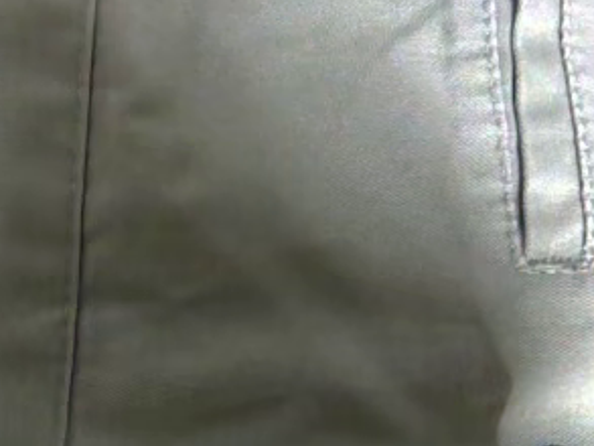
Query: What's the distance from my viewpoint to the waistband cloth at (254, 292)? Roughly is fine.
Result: The waistband cloth at (254, 292) is at a depth of 11 centimeters.
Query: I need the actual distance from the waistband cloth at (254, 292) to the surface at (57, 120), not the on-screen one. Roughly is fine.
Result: Measured in 3D, the distance from the waistband cloth at (254, 292) to the surface at (57, 120) is 4 centimeters.
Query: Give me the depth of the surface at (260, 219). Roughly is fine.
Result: The surface at (260, 219) appears at a camera distance of 11 centimeters.
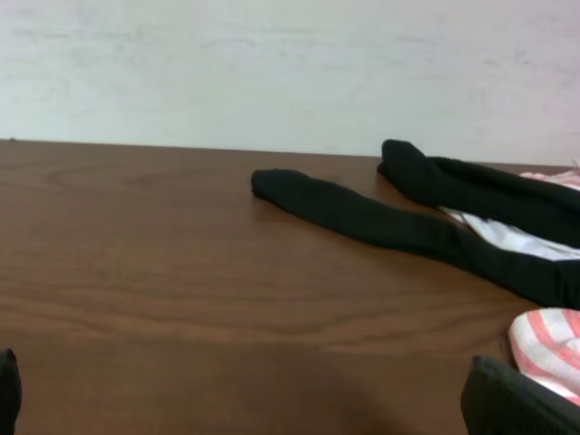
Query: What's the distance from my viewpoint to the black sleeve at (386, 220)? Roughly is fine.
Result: The black sleeve at (386, 220) is at a depth of 45 centimeters.
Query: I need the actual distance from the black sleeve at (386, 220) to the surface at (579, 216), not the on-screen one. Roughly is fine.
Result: Measured in 3D, the distance from the black sleeve at (386, 220) to the surface at (579, 216) is 17 centimeters.
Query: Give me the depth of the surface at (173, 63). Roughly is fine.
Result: The surface at (173, 63) appears at a camera distance of 54 centimeters.
